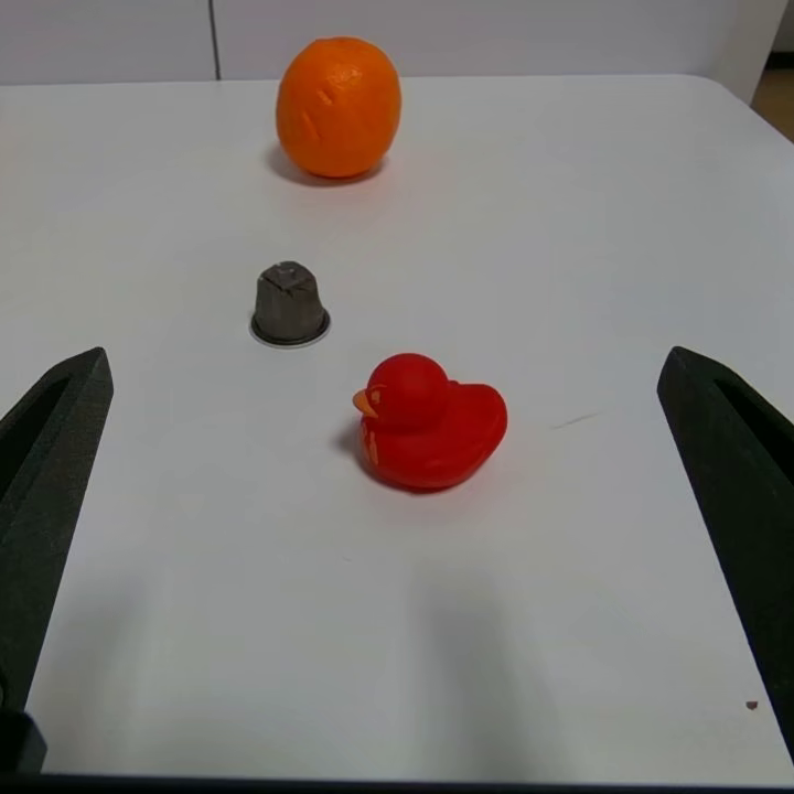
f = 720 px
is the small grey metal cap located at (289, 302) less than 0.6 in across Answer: no
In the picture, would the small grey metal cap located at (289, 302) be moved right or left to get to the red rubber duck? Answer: right
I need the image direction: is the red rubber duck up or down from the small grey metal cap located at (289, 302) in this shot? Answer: down
